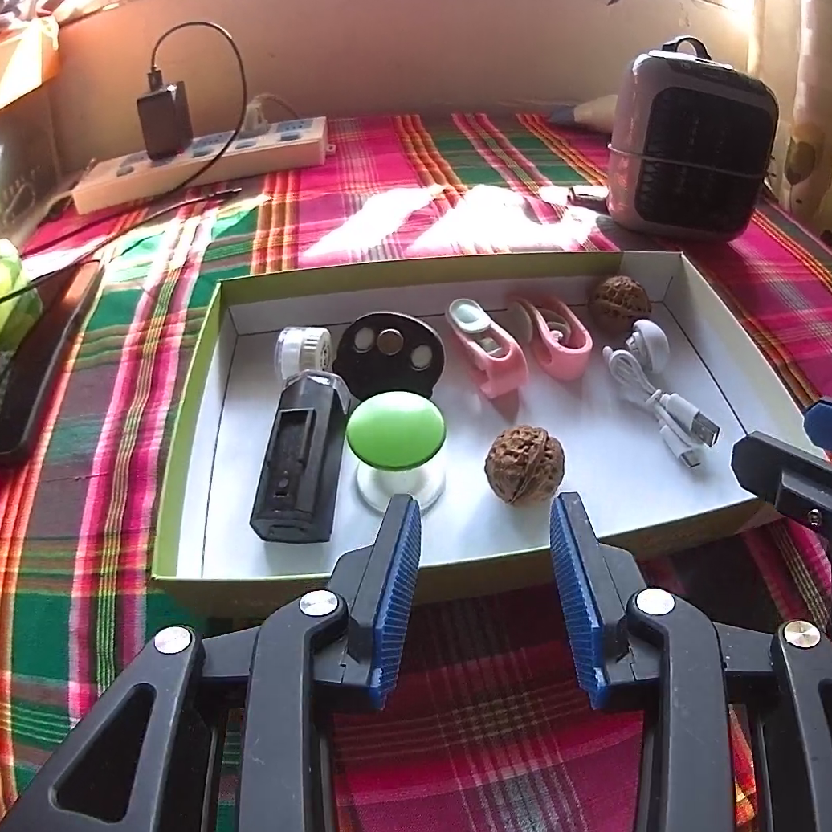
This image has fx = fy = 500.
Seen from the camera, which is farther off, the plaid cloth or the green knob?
the green knob
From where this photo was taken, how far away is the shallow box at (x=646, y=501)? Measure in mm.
187 mm
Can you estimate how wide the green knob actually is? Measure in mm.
34 mm
